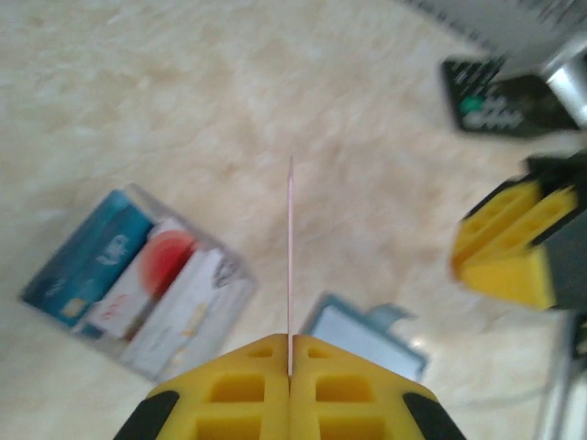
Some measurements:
Estimate the camera's range to the spot at (127, 382). Report lengths in m. Just the number.
0.262
Measure the straight-line distance from the spot at (360, 235) to the spot at (352, 32). Report lengths in m. Just the number.
0.284
Distance of the spot at (282, 38) from camera < 0.7 meters?
yes
need distance the spot at (555, 346) to the spot at (522, 317)
Report lengths in m. Just the number.
0.039
Tell me how far into the scene the spot at (352, 32) sits, measured from the camera. Report lengths in m. Just the number.
0.465
what is distance of the spot at (522, 317) to the camera
Report lengths in m. Just the number.
0.350
